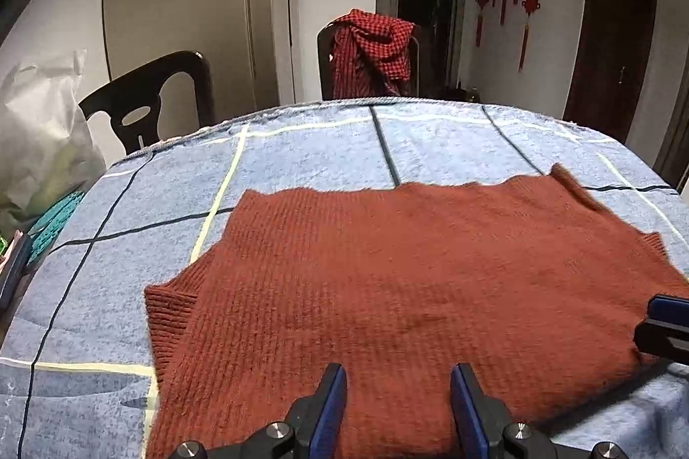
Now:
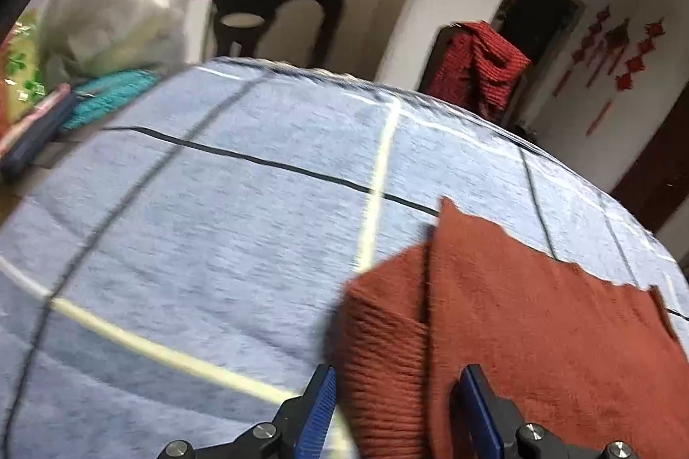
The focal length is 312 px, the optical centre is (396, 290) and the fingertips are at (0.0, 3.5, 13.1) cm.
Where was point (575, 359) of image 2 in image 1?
[386, 275]
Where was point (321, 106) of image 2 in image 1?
[185, 163]
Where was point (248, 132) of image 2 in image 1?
[132, 212]
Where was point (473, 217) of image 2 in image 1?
[275, 193]
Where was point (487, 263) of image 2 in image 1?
[277, 224]
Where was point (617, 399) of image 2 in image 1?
[458, 302]
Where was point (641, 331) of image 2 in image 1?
[531, 216]
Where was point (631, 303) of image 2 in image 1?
[515, 193]
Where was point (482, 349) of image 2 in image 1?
[242, 295]
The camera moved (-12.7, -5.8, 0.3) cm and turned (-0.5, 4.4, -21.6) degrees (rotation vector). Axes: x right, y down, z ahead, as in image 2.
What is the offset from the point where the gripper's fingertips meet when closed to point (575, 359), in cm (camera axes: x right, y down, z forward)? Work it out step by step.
Same point in image 1: (386, 275)
Lens distortion: too large to triangulate
Depth by eye ≈ 16.0 cm
Right of the camera ≈ 10.6 cm
Down from the camera ≈ 4.1 cm
From the fingertips = (right, down, depth) − fingertips = (10.6, 4.1, 16.0) − (0.0, 3.5, 13.1) = (10.6, 0.6, 2.9) cm
Between the fingers? no
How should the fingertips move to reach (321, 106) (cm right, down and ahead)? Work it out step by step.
Same point in image 1: (185, 163)
Lens distortion: too large to triangulate
Depth by eye ≈ 26.7 cm
Right of the camera ≈ -7.5 cm
Down from the camera ≈ -18.5 cm
From the fingertips = (right, down, depth) − fingertips = (-7.5, -18.5, 26.7) − (0.0, 3.5, 13.1) = (-7.5, -22.0, 13.6) cm
Between the fingers? no
